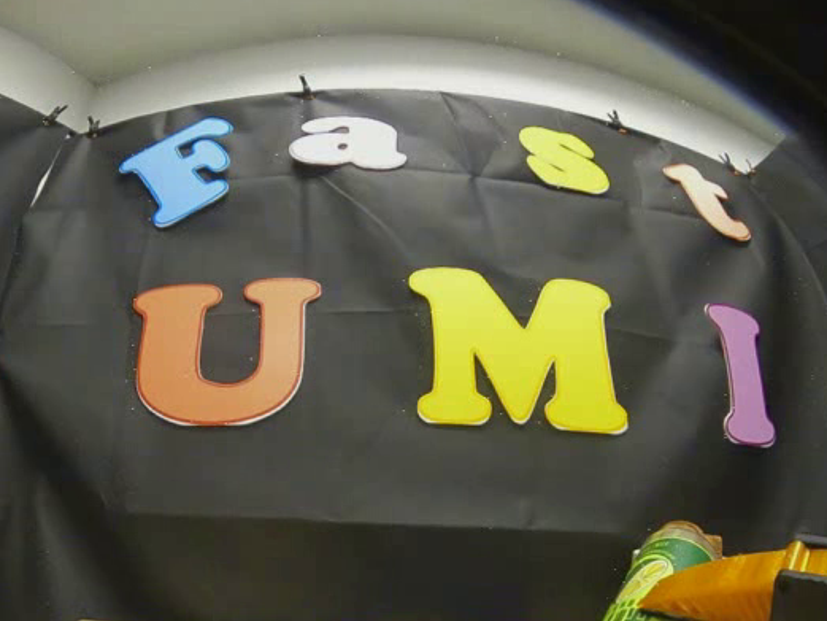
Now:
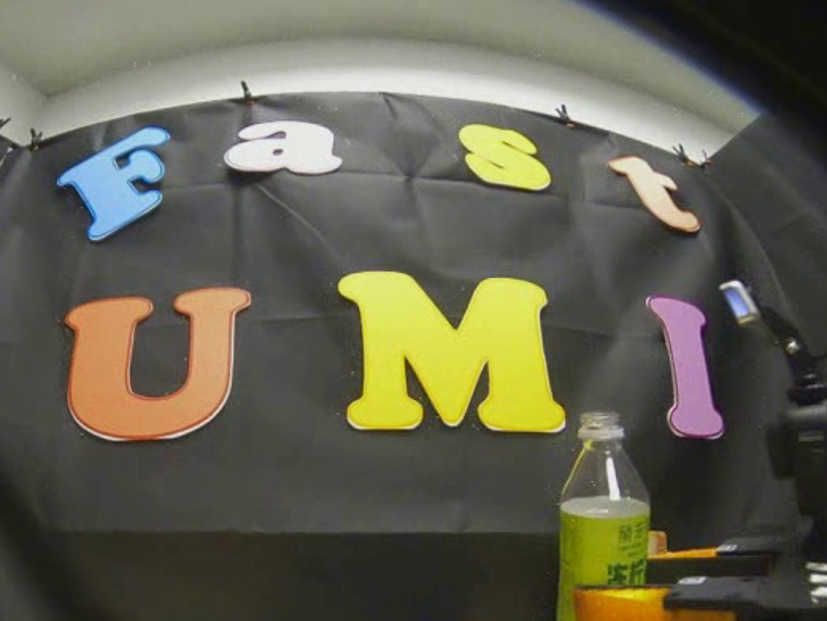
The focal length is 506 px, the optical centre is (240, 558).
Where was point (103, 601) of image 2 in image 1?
[169, 585]
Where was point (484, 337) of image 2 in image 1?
[552, 336]
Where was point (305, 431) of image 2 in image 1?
[375, 423]
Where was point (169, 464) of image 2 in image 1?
[238, 451]
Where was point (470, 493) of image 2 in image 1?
[537, 490]
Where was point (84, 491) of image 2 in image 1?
[152, 476]
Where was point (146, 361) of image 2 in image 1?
[216, 348]
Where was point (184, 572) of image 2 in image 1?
[252, 560]
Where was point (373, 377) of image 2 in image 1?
[443, 371]
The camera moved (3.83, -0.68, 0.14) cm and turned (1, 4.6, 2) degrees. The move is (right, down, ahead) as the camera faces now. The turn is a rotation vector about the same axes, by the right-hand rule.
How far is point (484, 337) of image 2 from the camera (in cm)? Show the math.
Same point in image 1: (552, 336)
Lens distortion: too large to triangulate
Estimated depth ≈ 62.7 cm
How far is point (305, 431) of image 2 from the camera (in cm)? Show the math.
Same point in image 1: (375, 423)
Lens distortion: too large to triangulate
Estimated depth ≈ 68.8 cm
